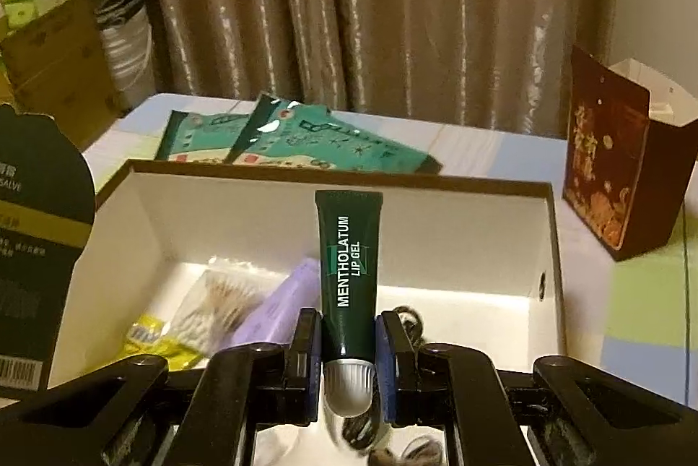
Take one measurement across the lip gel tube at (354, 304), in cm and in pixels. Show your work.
True span ≈ 1.4 cm
Edges: (321, 304), (375, 304)
Span in the image = 375 − 321 = 54 px
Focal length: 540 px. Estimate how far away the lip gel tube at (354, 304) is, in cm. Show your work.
Depth = focal length × true span ÷ span in the image = 540 × 1.4 ÷ 54 = 14.0 cm
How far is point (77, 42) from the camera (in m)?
1.294
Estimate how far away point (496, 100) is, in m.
1.525
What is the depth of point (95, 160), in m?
0.670
